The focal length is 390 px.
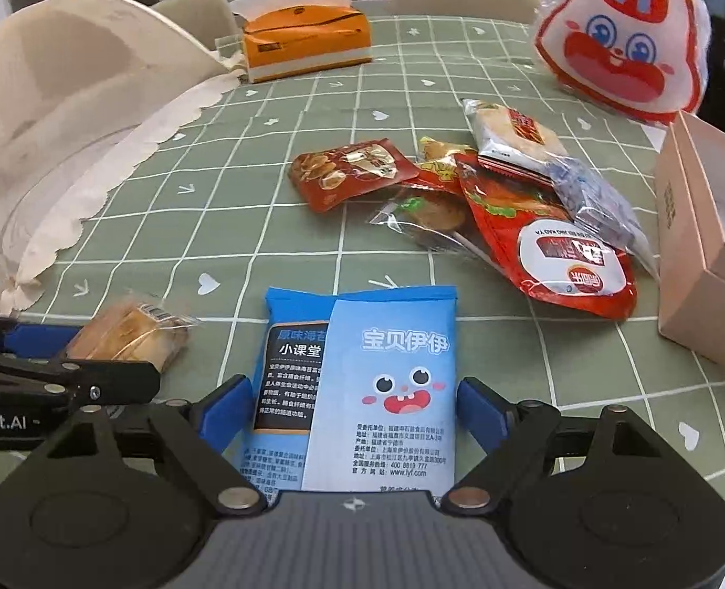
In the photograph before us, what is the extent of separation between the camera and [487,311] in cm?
18.6

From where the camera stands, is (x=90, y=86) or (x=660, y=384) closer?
(x=660, y=384)

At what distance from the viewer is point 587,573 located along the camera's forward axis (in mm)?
36

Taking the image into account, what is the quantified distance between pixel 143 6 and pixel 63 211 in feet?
1.013

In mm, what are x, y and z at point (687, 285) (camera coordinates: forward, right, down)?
(147, 165, -4)

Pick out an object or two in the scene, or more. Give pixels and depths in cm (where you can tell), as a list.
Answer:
- white oval label (554, 240): 17.7 cm
- shiny dark-red foil pouch (349, 171): 24.1 cm
- translucent bluish pack (596, 203): 19.4 cm
- silver-and-white rice-cracker pack (517, 137): 24.3 cm
- clear-wrapped brown snack (428, 211)

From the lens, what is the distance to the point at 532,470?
0.214ft

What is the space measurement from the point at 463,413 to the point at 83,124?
54.4 centimetres

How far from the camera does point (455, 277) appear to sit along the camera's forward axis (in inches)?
7.92

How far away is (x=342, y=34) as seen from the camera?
395 mm

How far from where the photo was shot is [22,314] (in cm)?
20.2

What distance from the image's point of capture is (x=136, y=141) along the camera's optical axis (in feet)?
1.060

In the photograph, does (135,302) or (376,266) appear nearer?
(135,302)

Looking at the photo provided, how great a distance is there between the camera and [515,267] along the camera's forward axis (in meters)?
0.164

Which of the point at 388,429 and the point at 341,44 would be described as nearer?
the point at 388,429

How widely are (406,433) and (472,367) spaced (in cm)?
6.3

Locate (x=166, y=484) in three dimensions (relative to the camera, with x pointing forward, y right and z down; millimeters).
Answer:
(54, -33, 32)

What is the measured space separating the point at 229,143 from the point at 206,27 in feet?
3.369
